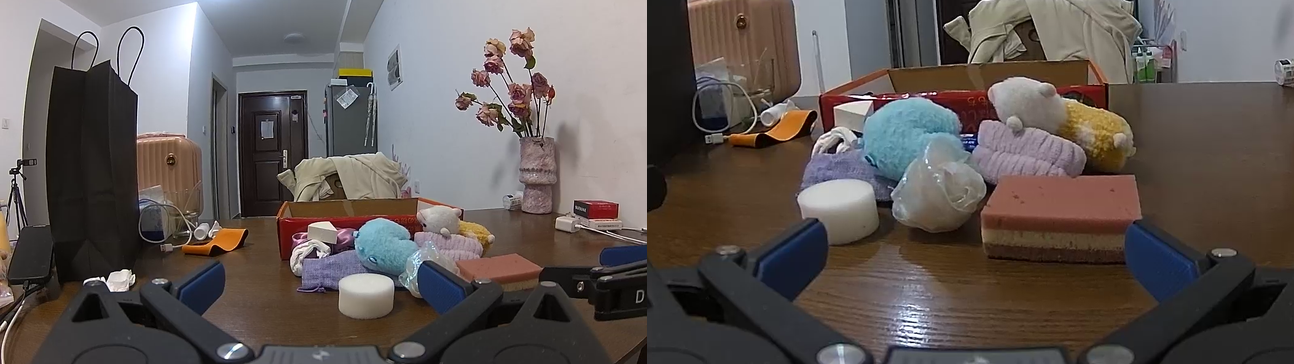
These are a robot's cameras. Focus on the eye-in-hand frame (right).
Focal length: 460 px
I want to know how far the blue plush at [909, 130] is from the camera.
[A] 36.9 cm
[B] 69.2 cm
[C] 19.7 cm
[A]
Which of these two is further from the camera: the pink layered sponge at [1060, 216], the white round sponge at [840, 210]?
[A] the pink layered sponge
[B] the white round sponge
[B]
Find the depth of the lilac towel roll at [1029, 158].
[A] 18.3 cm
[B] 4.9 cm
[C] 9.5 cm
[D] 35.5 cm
[D]
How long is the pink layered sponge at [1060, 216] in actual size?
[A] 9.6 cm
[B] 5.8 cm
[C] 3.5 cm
[A]
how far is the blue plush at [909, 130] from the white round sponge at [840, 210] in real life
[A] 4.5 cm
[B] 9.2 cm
[B]
